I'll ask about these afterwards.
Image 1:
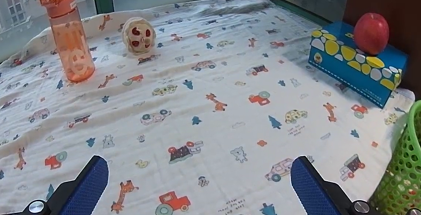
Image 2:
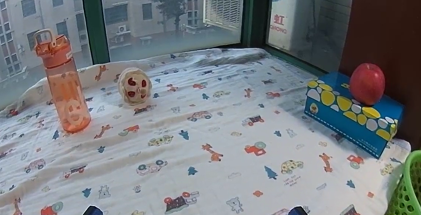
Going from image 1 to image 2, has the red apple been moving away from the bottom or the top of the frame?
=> The top.
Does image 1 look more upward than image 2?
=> No.
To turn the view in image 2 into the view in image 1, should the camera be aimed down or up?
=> Down.
